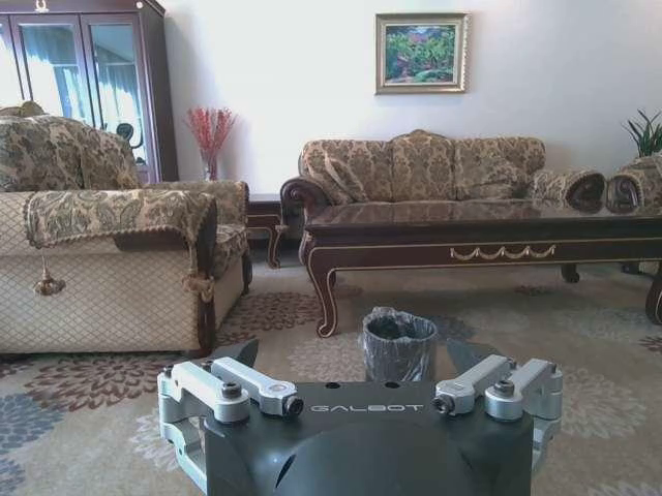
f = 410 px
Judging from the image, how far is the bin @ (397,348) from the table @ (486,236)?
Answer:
81.7 centimetres.
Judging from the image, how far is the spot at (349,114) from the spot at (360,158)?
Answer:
51.0 centimetres.
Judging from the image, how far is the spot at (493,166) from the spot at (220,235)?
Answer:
233.4 centimetres.
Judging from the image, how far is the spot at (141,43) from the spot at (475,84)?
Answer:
272.2 centimetres.
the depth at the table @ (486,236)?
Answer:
170.5 centimetres.
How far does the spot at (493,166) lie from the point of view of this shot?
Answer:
322.3 centimetres.
